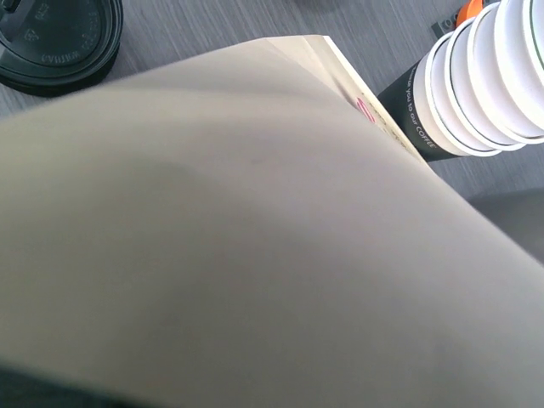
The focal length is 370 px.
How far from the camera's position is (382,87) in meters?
0.356

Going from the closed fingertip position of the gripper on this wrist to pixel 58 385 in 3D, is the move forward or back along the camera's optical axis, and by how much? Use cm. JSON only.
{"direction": "back", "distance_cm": 11.9}

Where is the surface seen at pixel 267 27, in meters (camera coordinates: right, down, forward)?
(-0.004, -0.154, 0.322)

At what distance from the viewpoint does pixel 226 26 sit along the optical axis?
309 millimetres

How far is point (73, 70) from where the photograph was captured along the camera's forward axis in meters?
0.222

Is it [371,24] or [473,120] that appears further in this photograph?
[371,24]

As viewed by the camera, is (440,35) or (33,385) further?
(440,35)

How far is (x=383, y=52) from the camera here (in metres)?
0.361

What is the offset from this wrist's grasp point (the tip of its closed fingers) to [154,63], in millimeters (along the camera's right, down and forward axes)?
(-92, -128, 136)

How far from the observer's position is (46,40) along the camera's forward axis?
21.8 cm

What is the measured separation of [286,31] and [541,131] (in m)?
0.219

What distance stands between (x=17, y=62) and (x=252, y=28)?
0.588ft

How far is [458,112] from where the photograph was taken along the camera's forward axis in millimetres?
229

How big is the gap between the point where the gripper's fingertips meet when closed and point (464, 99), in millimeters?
162

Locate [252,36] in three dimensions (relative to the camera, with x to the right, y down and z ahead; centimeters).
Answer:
(-1.6, -14.3, 31.6)

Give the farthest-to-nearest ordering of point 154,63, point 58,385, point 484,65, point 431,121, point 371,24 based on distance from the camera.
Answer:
point 371,24 > point 154,63 > point 431,121 > point 484,65 > point 58,385

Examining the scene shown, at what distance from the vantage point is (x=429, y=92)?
24.5cm

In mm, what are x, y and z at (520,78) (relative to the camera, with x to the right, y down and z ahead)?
(133, -67, 190)

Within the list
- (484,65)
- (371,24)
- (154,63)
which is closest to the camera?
(484,65)

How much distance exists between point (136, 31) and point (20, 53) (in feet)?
0.302

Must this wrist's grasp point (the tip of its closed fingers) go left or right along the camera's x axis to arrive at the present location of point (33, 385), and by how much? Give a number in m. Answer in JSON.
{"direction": "left", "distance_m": 0.022}

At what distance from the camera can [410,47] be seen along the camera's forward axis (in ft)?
1.228

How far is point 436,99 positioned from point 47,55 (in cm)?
24.2

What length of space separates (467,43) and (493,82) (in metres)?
0.029

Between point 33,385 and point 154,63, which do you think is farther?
point 154,63

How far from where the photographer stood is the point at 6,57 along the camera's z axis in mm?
213

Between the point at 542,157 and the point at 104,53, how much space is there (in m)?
0.470
